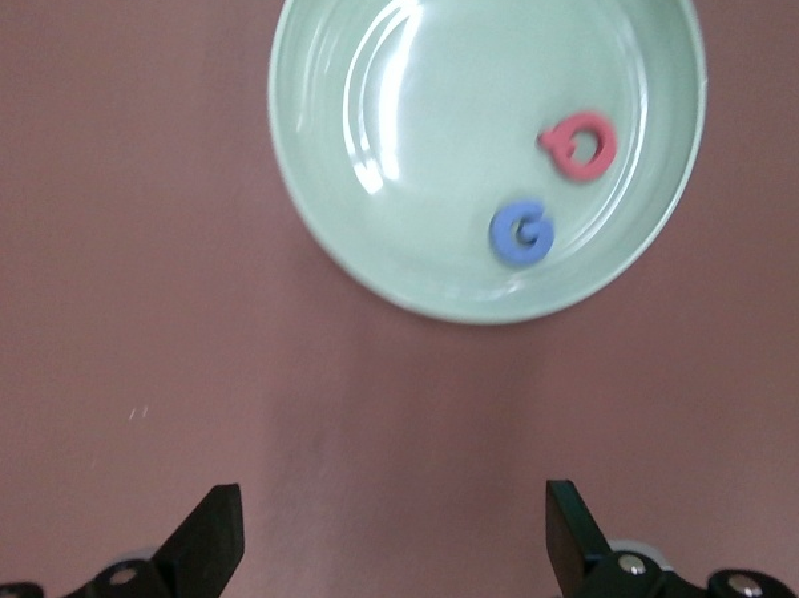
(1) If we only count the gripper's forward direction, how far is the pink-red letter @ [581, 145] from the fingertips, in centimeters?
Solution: 10.7 cm.
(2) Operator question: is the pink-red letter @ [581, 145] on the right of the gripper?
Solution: Yep.
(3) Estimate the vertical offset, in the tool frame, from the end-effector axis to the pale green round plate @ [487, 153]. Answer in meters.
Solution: Up 0.123 m.
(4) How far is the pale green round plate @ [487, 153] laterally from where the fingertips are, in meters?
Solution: Right 0.041 m.
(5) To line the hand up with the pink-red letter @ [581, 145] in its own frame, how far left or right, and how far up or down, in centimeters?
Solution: Right 8.8 cm and up 12.7 cm.
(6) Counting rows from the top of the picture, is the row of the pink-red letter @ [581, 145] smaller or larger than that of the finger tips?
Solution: Smaller.
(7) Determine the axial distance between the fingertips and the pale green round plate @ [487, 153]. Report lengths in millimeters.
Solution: 107 mm.
